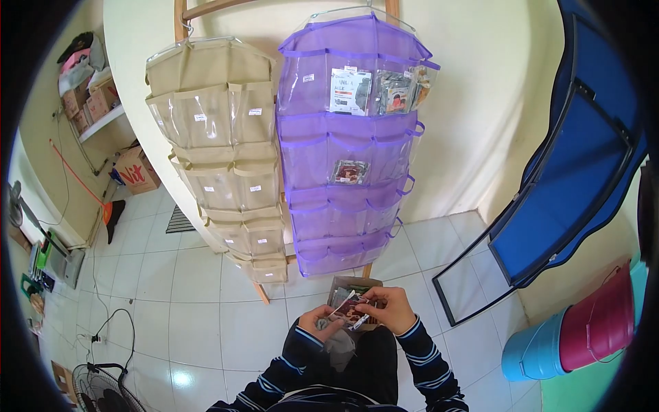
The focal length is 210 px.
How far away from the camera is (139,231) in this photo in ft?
3.157

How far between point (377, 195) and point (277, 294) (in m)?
0.576

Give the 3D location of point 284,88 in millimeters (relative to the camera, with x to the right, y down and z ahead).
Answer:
(-86, -231, 334)

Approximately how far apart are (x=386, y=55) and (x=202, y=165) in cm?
40.9

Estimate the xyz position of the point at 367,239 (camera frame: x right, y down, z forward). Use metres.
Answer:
(0.113, 0.080, 0.637)

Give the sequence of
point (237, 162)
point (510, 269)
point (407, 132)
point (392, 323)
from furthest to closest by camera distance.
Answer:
point (510, 269) → point (407, 132) → point (237, 162) → point (392, 323)

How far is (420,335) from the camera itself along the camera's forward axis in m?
0.282

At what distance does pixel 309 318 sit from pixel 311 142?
32.8cm

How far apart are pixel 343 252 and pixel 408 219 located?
0.501 metres

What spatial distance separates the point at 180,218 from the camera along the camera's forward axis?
3.442 feet

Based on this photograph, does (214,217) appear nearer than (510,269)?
Yes

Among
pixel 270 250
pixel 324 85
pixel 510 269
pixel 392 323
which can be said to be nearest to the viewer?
pixel 392 323

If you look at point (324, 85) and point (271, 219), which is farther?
point (271, 219)

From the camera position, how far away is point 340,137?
1.351 ft

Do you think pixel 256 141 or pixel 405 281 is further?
pixel 405 281

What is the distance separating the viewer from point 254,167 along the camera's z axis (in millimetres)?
390

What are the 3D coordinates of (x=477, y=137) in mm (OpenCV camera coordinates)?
(582, -300, 648)

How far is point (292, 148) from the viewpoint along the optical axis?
0.401 m

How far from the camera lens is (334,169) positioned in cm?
46.0

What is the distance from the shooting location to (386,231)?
65.6 centimetres

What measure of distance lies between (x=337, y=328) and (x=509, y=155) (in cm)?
110.0

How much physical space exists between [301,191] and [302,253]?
0.205 m

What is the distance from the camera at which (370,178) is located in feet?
1.546
